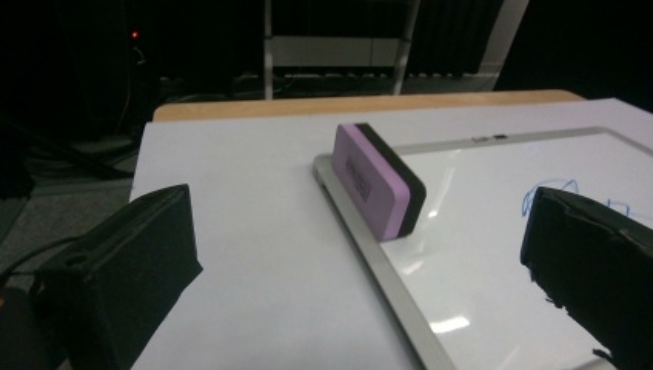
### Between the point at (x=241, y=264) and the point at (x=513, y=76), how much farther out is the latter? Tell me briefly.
Something like 1187 mm.

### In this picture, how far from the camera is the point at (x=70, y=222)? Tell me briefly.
About 1087 mm.

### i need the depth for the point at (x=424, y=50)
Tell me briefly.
I'd estimate 2414 mm.

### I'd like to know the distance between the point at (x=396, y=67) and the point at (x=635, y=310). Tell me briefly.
Roughly 1994 mm.

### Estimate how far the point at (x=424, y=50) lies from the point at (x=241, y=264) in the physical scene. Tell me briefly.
Around 2528 mm, point to point.

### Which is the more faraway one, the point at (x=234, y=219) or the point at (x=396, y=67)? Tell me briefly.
The point at (x=396, y=67) lies farther out.

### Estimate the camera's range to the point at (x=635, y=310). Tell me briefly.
About 63 mm.

